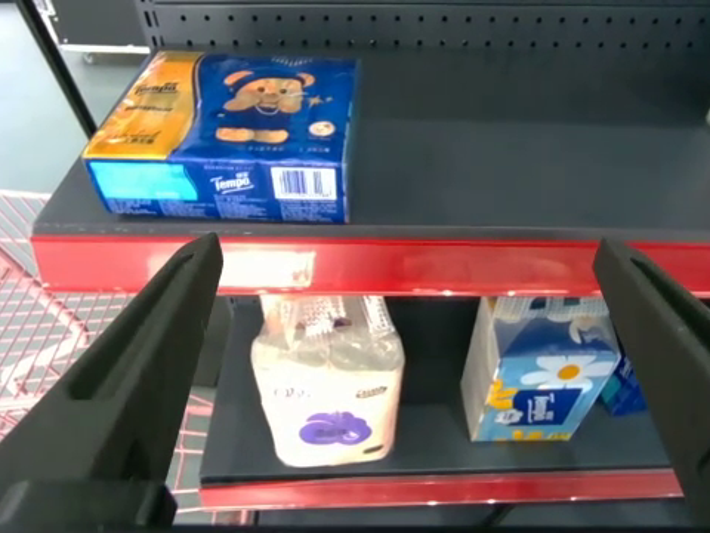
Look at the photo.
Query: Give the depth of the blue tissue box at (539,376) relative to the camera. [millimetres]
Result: Approximately 553 millimetres.
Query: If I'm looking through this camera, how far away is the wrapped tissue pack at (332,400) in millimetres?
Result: Approximately 571 millimetres.
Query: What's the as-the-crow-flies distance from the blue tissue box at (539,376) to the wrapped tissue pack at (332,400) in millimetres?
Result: Approximately 246 millimetres.
